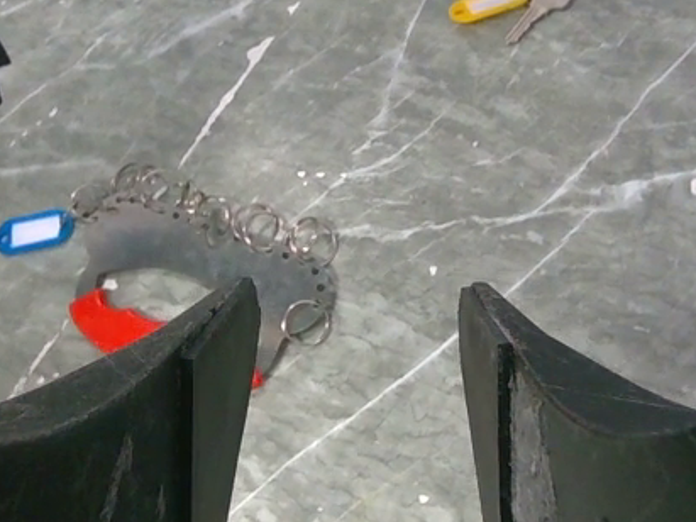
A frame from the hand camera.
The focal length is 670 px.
Still short of the yellow-tagged key after the jaws advance 600 millimeters straight ahead? -> Nope
What side-to-side motion aligns the claw with the yellow-tagged key? (Unit: millimeters) -> 69 millimeters right
